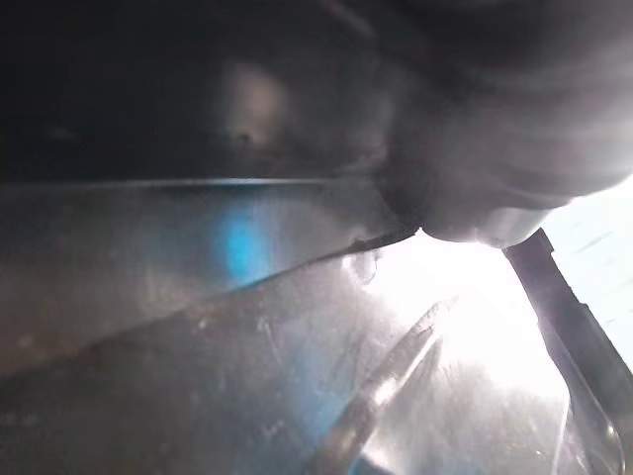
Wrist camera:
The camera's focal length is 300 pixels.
| range to the point at (x=406, y=85) (m) | 0.077 |
| distance from camera to the point at (x=185, y=140) (m) | 0.078 |
| depth reading for the point at (x=101, y=265) (m) | 0.070 |
